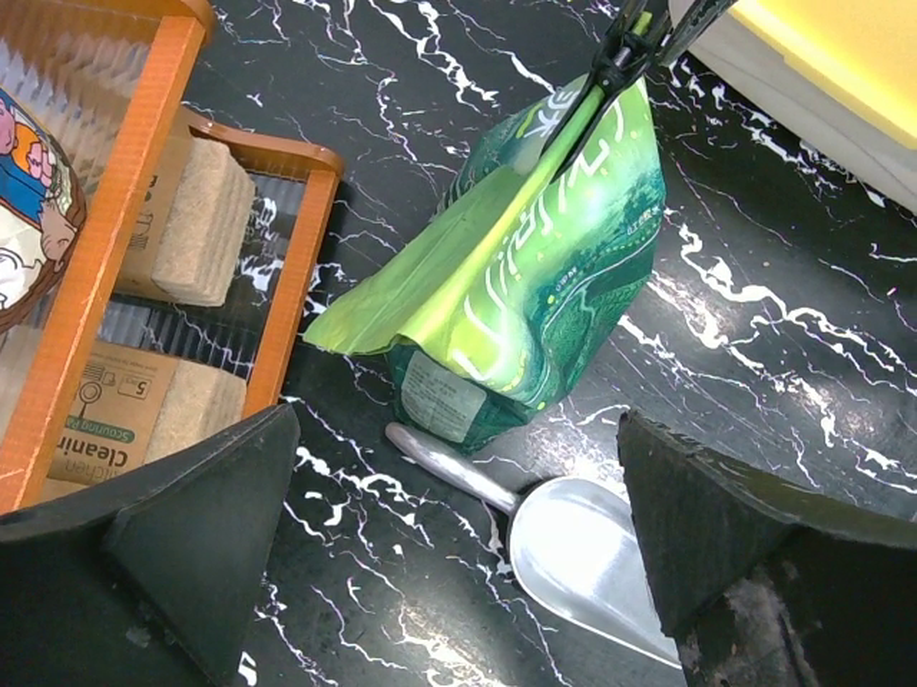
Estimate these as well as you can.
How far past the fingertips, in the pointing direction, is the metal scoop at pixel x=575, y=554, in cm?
5.2
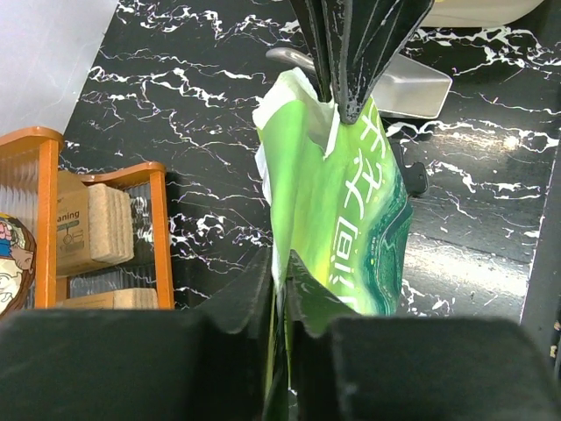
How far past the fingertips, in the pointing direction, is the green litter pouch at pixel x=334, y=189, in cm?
5.6
